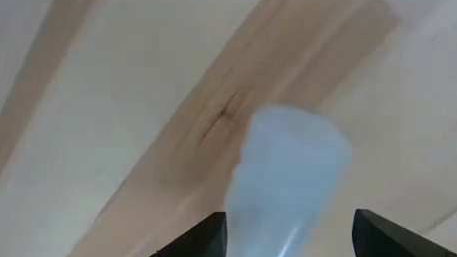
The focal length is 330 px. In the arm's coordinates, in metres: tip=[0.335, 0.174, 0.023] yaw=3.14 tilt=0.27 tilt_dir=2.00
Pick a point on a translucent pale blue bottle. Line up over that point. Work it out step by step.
Translucent pale blue bottle: at (283, 197)
Where the gripper would land: (279, 185)
Offset right in the image ~ 0.001 m
Offset up in the image ~ -0.005 m
Image right, in the arm's axes = (cos(yaw), sin(yaw)) = (cos(3.14), sin(3.14)) = (-1.000, 0.002)
Image up, in the arm's axes = (-sin(yaw), cos(yaw)) = (-0.002, -1.000)
Move = offset right * image right + offset up * image up = 0.001 * (-1.000, 0.002) + (-0.005) * (-0.002, -1.000) = (-0.001, 0.005) m
Goal = tip + move = (0.335, 0.174) + (-0.001, 0.005) = (0.334, 0.179) m
Length of the move = sqrt((-0.001)**2 + 0.005**2) = 0.005 m
Already lined up (within 0.02 m)? 0.005 < 0.02, so yes
